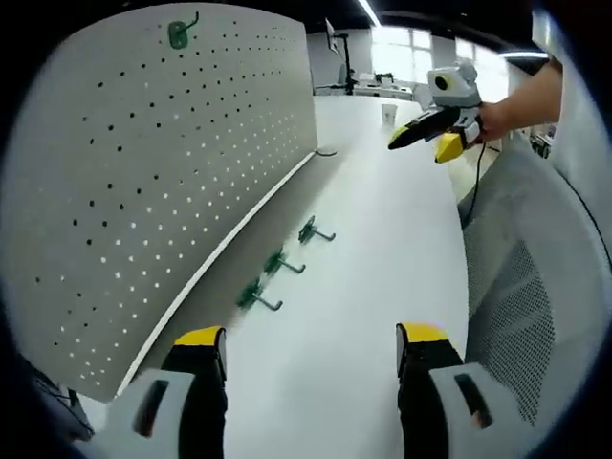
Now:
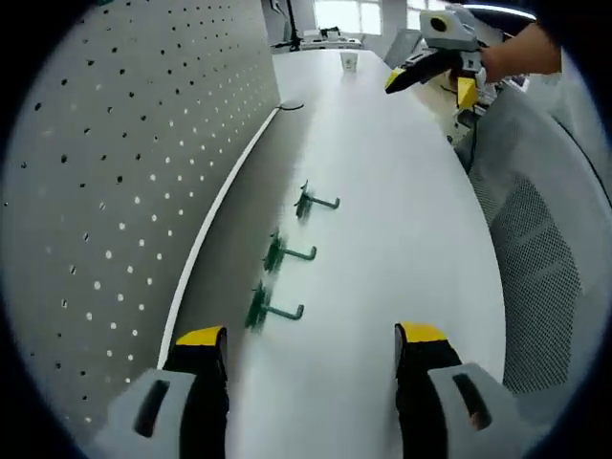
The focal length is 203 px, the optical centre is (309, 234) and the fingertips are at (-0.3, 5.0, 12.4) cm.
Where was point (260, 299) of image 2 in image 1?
[254, 289]
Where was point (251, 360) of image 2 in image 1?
[235, 331]
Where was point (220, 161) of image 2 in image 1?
[247, 196]
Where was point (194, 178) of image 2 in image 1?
[220, 207]
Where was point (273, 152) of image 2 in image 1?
[296, 193]
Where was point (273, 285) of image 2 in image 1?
[266, 283]
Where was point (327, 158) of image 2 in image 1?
[339, 201]
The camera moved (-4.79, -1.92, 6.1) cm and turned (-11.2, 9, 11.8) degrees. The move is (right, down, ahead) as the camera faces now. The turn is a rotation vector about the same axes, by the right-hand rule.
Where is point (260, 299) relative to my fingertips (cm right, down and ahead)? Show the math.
Match in image 1: (254, 289)
Lens distortion: small
With the camera's turn undone = (254, 289) rotated by (11.2, -9, -11.8) degrees = (230, 263)
Disparity in y = 263 - 299 = -36 px
Pixels from centre = 263 - 234 = 29 px
Depth = (focal length × move down - pixels from centre × move ahead) / disparity = (203 × (-1.92) - 29 × 6.1) / (-36) = (-389.76 - 176.9) / (-36) = -566.66 / (-36) = 15.7 cm
Right of the camera ≈ -4.1 cm
Down from the camera ≈ 5.4 cm
From the fingertips = (right, down, depth) - fingertips = (-4.1, 5.4, 15.7) - (-0.3, 5.0, 12.4) = (-3.8, 0.4, 3.3) cm
Would closing now pinch that exact spot? no
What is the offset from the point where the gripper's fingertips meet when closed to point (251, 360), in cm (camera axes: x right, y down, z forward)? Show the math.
Match in image 1: (235, 331)
Lens distortion: too large to triangulate
Depth by eye ≈ 14.5 cm
Right of the camera ≈ -5.0 cm
Down from the camera ≈ 10.9 cm
From the fingertips = (right, down, depth) - fingertips = (-5.0, 10.9, 14.5) - (-0.3, 5.0, 12.4) = (-4.7, 5.9, 2.1) cm
Would closing now pinch that exact spot? no
